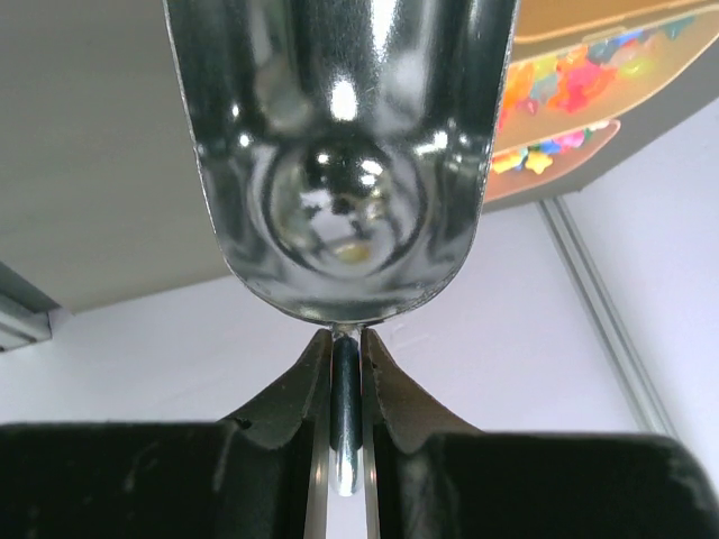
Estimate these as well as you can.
Q: Could you estimate how far the metal scoop at x=343, y=168 is from the camera, in centimeters? Answer in a sentence.
A: Seen from the camera, the metal scoop at x=343, y=168 lies at a depth of 10.1 centimeters.
Q: What's the camera's distance to the spot at pixel x=652, y=353, in centimeters? Answer in a sentence.
A: The spot at pixel x=652, y=353 appears at a camera distance of 63.7 centimeters.
Q: How distant is the metal scoop at x=343, y=168 from the spot at pixel x=652, y=353, in centimeters? Answer in a sentence.
A: The metal scoop at x=343, y=168 lies at a distance from the spot at pixel x=652, y=353 of about 70.2 centimeters.
Q: Relative to the spot at pixel x=600, y=78, how far back does the spot at pixel x=469, y=314 sit, in centimeters? Answer in a sentence.
A: The front-to-back separation from the spot at pixel x=600, y=78 back to the spot at pixel x=469, y=314 is 33.0 centimeters.
